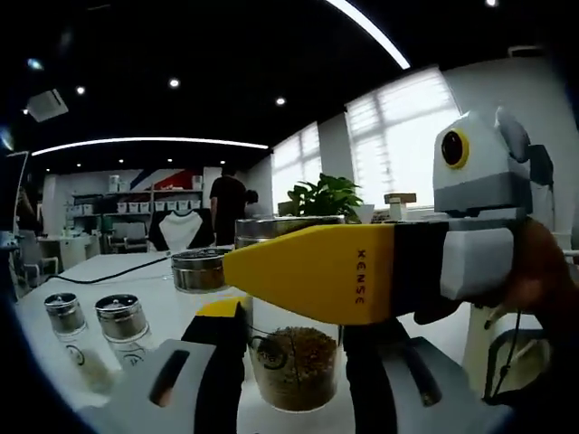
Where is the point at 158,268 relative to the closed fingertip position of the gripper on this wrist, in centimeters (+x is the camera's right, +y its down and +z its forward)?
(-51.4, 14.9, 43.9)

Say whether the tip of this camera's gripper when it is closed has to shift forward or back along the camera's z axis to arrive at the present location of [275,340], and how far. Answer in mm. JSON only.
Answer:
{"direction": "back", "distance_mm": 45}

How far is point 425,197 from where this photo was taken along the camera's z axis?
1846mm

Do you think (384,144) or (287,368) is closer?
(287,368)

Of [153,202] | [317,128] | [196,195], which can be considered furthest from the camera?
[196,195]

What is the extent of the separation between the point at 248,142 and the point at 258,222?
4624 mm

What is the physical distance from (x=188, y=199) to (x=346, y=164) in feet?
13.58

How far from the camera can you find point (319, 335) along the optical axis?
0.08 metres

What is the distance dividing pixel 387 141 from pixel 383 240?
2.58 meters

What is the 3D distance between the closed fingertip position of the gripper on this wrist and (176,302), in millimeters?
330

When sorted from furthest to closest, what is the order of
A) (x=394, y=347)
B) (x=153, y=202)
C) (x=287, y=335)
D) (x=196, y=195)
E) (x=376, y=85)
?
(x=196, y=195), (x=153, y=202), (x=376, y=85), (x=287, y=335), (x=394, y=347)

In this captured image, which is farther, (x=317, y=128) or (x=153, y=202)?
(x=153, y=202)

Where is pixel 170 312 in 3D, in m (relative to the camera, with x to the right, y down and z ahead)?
(-0.227, 0.176, 0.257)

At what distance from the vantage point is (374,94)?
2201mm

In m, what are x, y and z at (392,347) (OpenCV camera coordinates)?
(0.040, 0.055, 0.057)

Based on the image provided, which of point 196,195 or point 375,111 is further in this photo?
point 196,195

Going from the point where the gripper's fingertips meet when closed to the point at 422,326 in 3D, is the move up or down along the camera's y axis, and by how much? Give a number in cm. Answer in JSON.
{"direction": "down", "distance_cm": 11.1}

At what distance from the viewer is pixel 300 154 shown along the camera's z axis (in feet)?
11.24

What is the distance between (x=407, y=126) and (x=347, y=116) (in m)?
0.96

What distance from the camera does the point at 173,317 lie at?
240 millimetres

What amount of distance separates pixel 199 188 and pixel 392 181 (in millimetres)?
4735

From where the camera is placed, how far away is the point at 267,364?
0.08m

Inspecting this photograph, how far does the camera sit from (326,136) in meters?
2.87

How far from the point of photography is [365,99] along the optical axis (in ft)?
7.58

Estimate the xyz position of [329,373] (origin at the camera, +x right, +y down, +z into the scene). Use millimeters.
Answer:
(19, 89, 78)

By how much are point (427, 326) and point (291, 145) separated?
3.71 m

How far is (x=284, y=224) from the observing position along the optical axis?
3.03 inches
